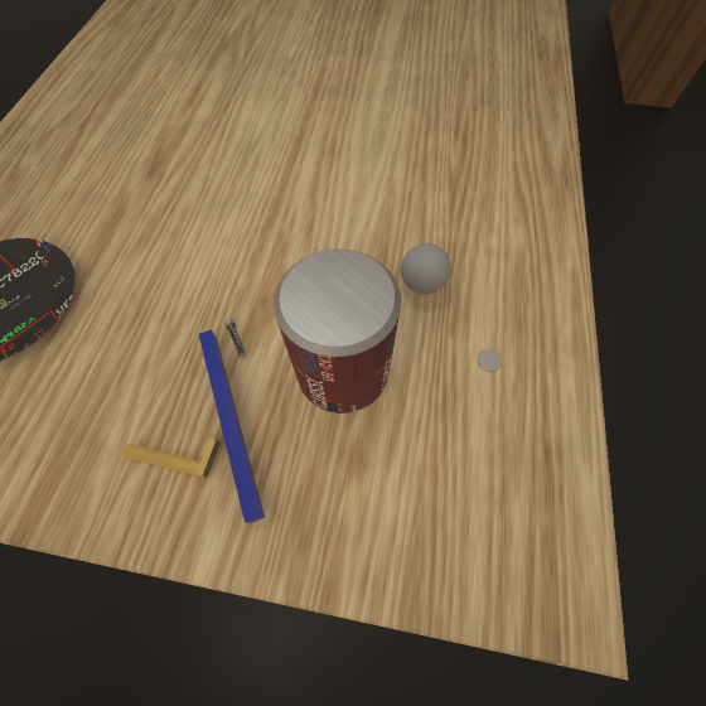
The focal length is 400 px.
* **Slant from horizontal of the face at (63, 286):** 20 degrees
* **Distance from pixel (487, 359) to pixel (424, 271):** 8.9 cm
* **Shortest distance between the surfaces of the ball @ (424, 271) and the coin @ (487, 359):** 6.3 cm
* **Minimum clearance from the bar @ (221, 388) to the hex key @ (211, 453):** 0.5 cm
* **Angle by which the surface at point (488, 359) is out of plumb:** 90 degrees
